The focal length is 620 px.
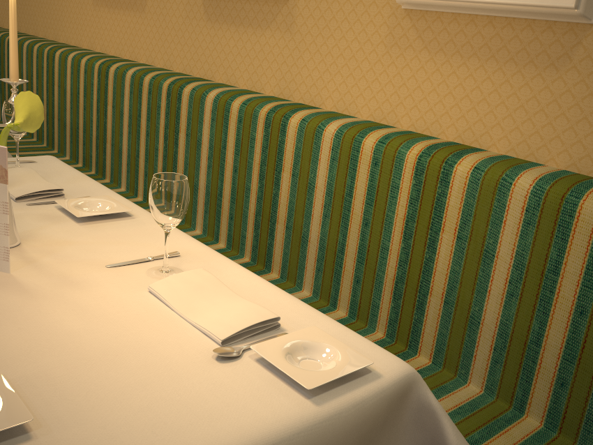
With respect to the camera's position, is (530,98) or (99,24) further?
(99,24)

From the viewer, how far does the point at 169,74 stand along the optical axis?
3.11 m

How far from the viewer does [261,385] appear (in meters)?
1.03

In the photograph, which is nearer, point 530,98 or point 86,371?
point 86,371

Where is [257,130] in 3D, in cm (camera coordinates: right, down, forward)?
(-16, -37, 250)

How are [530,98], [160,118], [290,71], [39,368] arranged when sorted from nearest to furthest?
[39,368]
[530,98]
[290,71]
[160,118]

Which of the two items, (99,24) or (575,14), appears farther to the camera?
(99,24)

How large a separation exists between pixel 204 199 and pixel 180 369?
6.06 feet

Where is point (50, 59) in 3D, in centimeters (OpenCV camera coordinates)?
(-158, -105, 400)

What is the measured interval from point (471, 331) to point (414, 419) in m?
0.74

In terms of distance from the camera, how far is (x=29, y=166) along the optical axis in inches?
85.2

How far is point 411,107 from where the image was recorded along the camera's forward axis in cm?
214

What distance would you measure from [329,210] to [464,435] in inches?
36.1

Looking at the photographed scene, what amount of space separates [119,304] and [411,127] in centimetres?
127

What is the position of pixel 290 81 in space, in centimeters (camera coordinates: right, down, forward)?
(-2, -59, 259)

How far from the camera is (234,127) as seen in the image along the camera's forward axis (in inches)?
103

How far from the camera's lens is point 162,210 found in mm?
1334

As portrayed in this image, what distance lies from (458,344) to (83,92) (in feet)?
9.07

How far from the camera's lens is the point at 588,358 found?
5.20 ft

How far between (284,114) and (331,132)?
0.90 ft

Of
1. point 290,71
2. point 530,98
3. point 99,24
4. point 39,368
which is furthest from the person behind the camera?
point 99,24

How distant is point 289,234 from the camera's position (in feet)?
7.95

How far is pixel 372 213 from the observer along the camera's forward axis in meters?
2.09
